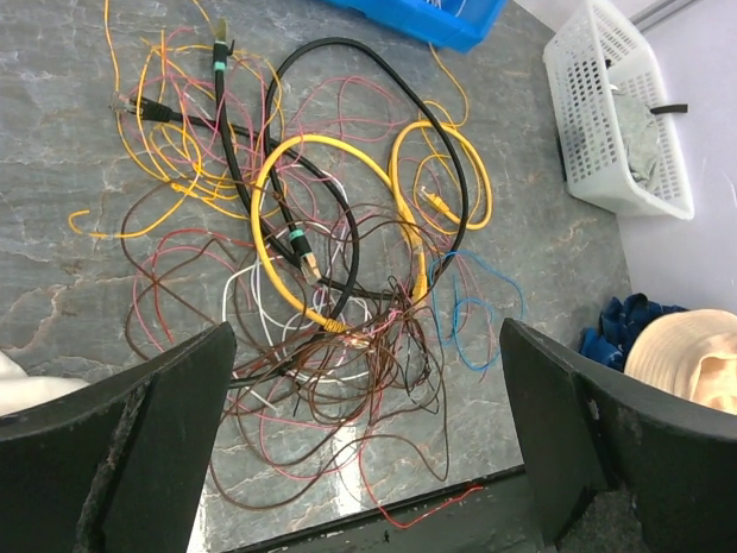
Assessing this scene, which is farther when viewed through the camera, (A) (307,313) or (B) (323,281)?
(B) (323,281)

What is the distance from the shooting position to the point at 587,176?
2.244 ft

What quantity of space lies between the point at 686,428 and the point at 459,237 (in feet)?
1.475

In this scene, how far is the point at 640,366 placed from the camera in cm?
60.0

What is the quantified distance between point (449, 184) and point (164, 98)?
31.4 centimetres

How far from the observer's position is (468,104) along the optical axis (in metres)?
0.605

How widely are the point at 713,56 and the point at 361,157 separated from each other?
0.718 meters

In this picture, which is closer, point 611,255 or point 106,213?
point 106,213

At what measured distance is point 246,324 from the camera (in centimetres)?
34.7

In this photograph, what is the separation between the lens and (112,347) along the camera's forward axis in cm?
28.9

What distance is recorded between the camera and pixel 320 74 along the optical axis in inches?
17.85

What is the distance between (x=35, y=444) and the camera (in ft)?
0.206

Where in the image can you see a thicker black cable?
(377, 61)

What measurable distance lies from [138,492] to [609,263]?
808 mm

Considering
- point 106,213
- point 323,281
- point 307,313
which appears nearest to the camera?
point 106,213

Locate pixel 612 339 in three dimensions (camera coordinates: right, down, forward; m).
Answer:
(0.354, 0.091, 0.668)

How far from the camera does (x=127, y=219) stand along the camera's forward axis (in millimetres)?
313

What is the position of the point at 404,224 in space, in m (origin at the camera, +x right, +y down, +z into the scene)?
(0.036, -0.052, 0.468)

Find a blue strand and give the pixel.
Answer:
(455,322)
